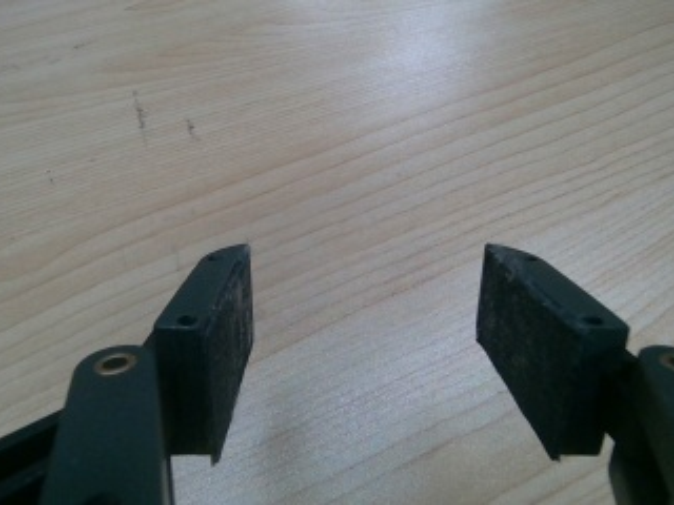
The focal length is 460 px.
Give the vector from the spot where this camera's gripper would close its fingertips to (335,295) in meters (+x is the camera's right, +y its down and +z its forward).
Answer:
(-0.005, 0.007, 0.045)

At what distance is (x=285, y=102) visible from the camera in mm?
215

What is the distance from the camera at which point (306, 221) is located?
17.7cm

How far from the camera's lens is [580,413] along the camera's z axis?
7.2 centimetres

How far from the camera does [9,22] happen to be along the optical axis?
10.08 inches

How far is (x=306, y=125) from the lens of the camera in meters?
0.206

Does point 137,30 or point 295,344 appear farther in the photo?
point 137,30

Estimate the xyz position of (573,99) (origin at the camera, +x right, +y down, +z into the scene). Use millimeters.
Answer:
(109, -70, 213)

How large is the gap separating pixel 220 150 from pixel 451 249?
0.107 metres

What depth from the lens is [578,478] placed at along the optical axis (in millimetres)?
128

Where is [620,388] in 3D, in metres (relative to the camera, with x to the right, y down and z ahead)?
(0.041, 0.020, 0.068)

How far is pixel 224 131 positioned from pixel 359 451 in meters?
0.145

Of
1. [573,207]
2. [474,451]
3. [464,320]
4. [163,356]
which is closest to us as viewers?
[163,356]

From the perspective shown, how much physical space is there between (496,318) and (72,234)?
0.158 meters

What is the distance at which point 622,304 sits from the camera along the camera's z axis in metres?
0.157

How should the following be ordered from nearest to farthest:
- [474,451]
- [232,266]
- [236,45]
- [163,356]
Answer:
[163,356], [232,266], [474,451], [236,45]

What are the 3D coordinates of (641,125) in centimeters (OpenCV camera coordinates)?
(13.3, -5.6, 20.4)

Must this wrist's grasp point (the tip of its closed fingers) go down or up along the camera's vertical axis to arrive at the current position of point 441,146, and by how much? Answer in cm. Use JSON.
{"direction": "up", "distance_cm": 5.3}

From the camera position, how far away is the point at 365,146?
7.81 inches

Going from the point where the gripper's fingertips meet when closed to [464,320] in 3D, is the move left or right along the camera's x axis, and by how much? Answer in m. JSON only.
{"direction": "right", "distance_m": 0.037}

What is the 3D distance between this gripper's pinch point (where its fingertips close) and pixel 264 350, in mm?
51

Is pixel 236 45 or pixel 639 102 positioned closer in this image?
pixel 639 102

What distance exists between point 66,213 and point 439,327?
151 millimetres

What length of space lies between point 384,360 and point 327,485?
4.0cm

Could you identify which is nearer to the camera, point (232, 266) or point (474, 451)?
point (232, 266)

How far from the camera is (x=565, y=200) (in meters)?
0.181
